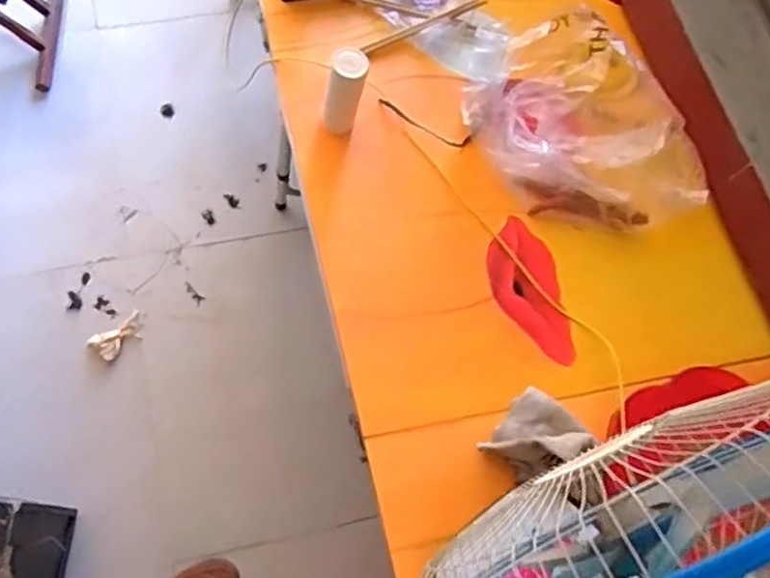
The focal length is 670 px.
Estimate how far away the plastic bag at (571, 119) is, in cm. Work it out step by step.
Endpoints: (516, 35), (647, 227)
Real size ≈ 29.8 cm
Apparent size = √((647 − 516)² + (227 − 35)²) = 232 px
Distance = focal length × real size ÷ apparent size = 670 × 29.8 ÷ 232 = 86.1 cm
